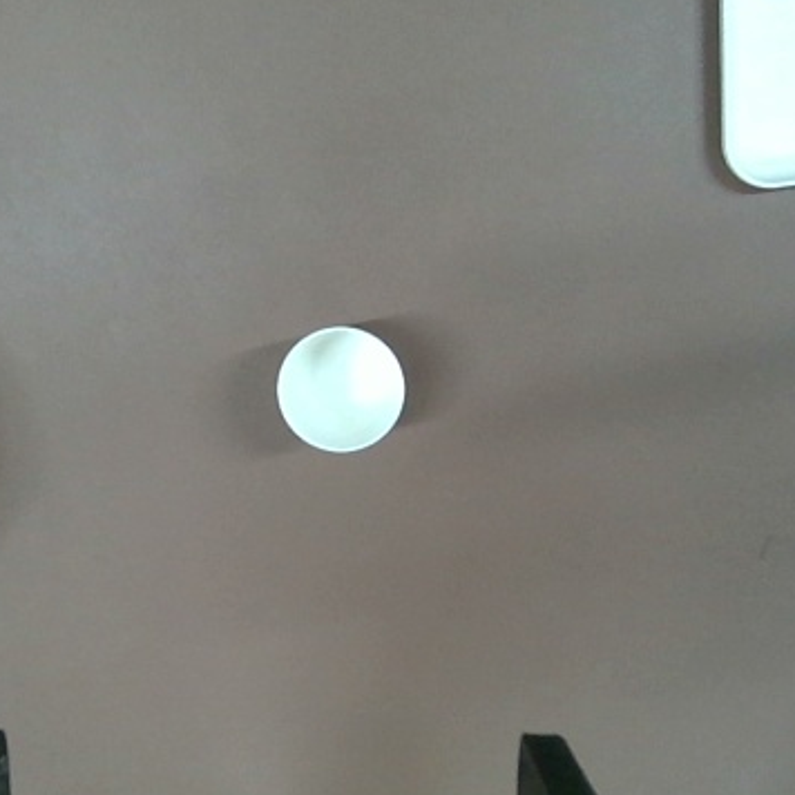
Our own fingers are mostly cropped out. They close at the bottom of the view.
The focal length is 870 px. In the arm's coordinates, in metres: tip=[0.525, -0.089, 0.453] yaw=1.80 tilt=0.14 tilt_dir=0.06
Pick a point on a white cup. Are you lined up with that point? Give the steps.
White cup: pixel (342, 378)
Going straight down, the gripper lands at: (315, 406)
Error right in the image: about 0.018 m
Error up in the image: about 0.017 m
Image right, in the arm's axes = (cos(yaw), sin(yaw)) = (cos(1.80), sin(1.80)) = (-0.227, 0.974)
Image up, in the arm's axes = (-sin(yaw), cos(yaw)) = (-0.974, -0.227)
Move = error right * image right + error up * image up = 0.018 * (-0.227, 0.974) + 0.017 * (-0.974, -0.227) = (-0.021, 0.014) m
Goal = tip + move = (0.525, -0.089) + (-0.021, 0.014) = (0.504, -0.075) m
Distance to move = sqrt((-0.021)^2 + 0.014^2) = 0.025 m
Lined up (within 0.02 m)? 0.025 >= 0.02, so no
